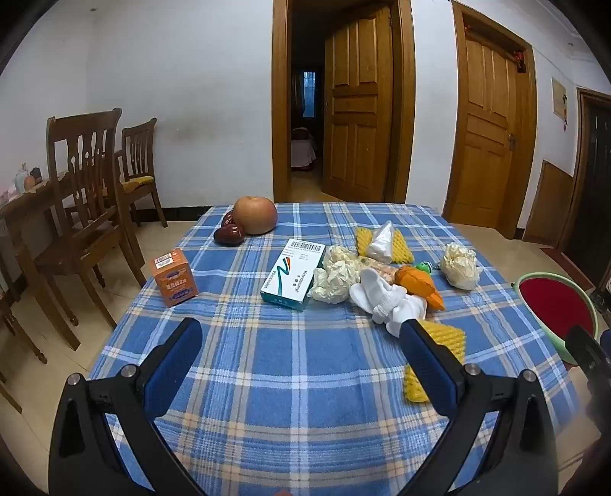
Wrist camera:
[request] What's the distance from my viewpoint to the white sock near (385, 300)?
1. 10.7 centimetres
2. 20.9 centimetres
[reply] 2
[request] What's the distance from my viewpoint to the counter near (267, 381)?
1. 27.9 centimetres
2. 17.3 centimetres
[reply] 2
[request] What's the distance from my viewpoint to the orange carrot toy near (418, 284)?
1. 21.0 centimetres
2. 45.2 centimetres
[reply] 1
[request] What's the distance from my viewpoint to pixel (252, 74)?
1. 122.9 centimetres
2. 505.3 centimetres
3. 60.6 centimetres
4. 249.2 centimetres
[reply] 1
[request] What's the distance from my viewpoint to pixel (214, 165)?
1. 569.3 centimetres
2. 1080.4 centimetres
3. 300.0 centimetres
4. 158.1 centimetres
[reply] 4
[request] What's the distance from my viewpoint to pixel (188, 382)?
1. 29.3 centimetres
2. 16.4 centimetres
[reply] 2
